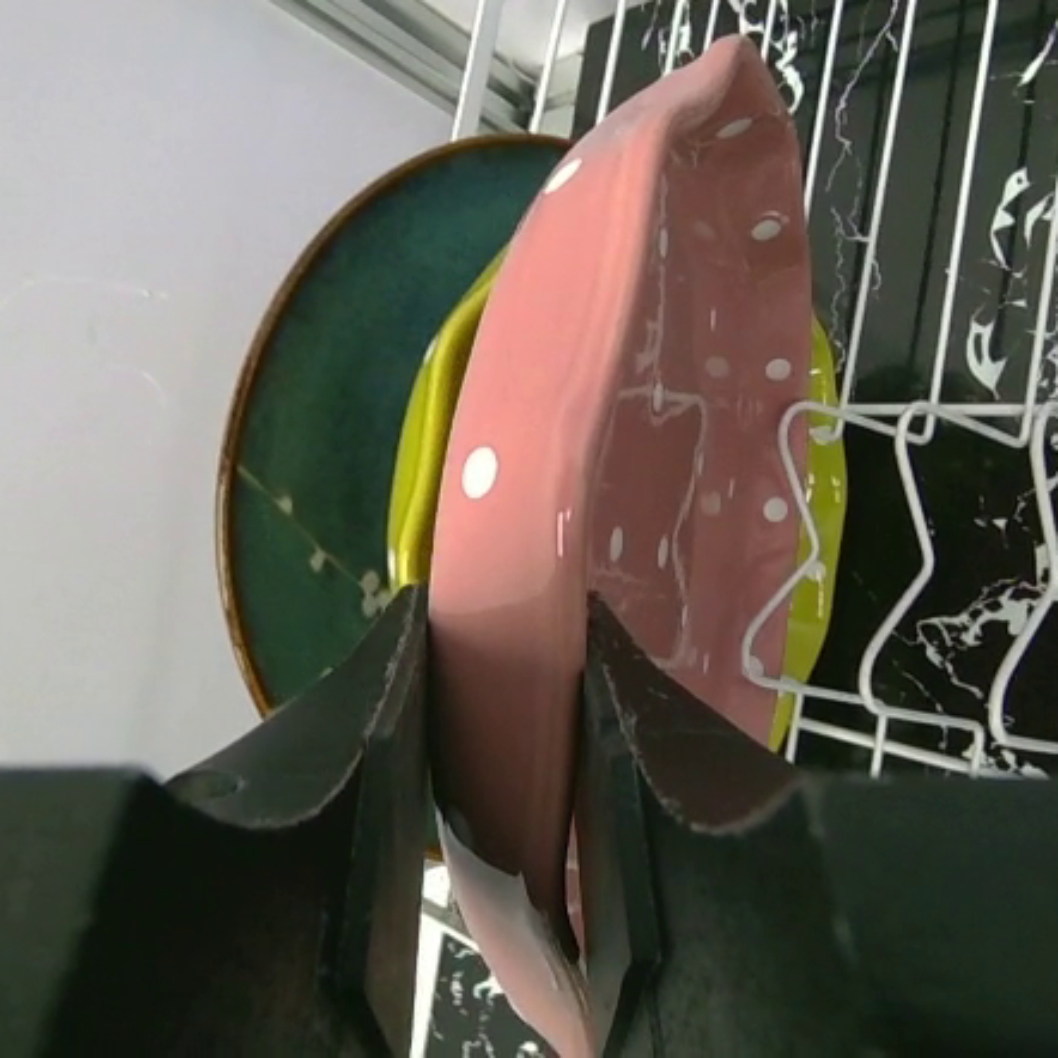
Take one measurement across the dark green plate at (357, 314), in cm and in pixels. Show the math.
Physical size ≈ 14.2 cm
Edge pixels: (242, 669), (449, 144)
Size in the image = sqrt((449 - 242)^2 + (669 - 144)^2) = 564 px
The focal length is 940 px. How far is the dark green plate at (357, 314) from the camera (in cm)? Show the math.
Depth = focal length * physical size / size in the image = 940 * 14.2 / 564 = 23.7 cm
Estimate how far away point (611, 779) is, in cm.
7.7
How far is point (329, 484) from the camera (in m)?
0.24
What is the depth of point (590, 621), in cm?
12.3
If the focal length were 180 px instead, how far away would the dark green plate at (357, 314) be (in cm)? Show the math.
Depth = focal length * physical size / size in the image = 180 * 14.2 / 564 = 4.5 cm
